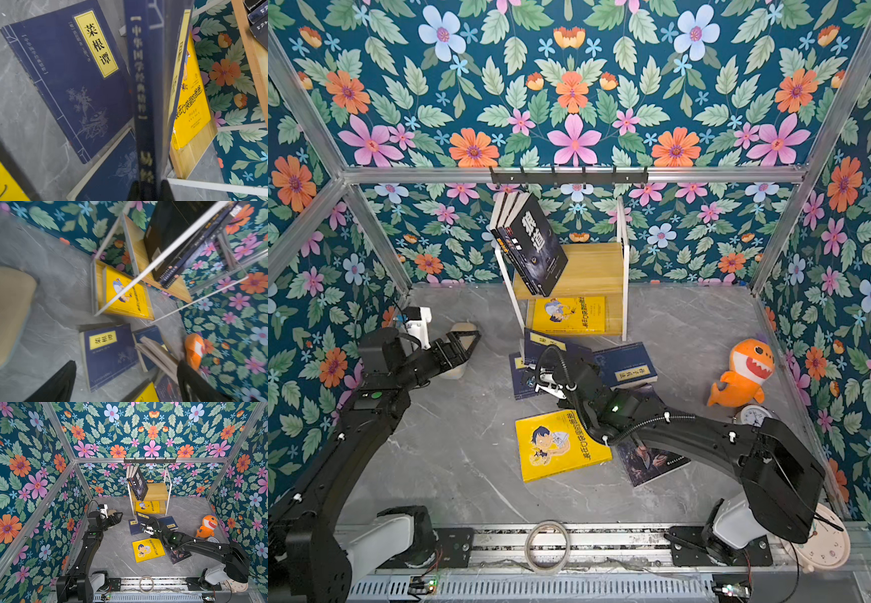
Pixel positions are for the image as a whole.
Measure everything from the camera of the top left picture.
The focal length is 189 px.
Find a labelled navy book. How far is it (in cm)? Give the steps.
Pixel: (67, 76)
Edge pixels: (41, 96), (118, 48)
Apparent size = √((118 − 41)² + (96 − 48)²) = 91 px
True size ≈ 13.2 cm
Depth = focal length × true size / apparent size = 189 × 13.2 / 91 = 27.4 cm
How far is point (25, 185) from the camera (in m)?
0.21
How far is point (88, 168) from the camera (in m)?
0.26
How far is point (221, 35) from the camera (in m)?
0.51
